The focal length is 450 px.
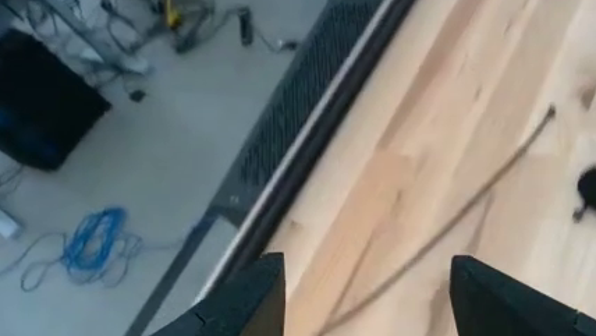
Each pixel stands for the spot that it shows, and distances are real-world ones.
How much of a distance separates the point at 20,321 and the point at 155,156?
845mm

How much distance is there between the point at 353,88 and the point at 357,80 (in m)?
0.01

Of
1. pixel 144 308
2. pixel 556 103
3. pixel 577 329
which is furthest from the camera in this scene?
pixel 144 308

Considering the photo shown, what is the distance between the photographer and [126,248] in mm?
1792

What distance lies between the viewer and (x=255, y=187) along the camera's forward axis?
0.87 metres

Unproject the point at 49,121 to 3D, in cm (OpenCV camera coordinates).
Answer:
(-116.4, -21.2, 222.9)

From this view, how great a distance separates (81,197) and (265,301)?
2247 millimetres

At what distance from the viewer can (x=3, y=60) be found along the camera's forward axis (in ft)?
6.67

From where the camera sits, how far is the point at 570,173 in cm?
35.5

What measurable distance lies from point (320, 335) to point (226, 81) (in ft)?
6.05

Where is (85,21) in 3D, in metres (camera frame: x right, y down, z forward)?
(-1.189, -0.818, 2.695)

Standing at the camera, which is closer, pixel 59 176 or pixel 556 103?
pixel 556 103

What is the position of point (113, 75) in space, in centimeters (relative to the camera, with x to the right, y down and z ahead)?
(-99.1, -49.2, 256.0)

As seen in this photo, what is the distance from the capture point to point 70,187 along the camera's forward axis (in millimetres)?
2184

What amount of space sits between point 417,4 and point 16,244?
2.21 m

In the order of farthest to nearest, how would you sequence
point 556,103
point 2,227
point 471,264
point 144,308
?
point 2,227 > point 144,308 > point 556,103 > point 471,264

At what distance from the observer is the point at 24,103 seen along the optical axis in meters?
2.13

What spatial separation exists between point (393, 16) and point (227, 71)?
5.504 feet

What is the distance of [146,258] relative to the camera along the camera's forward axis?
5.624 feet

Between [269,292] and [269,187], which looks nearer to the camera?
[269,292]

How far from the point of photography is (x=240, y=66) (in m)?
2.13

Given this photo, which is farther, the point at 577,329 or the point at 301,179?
the point at 301,179

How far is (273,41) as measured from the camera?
2.12m
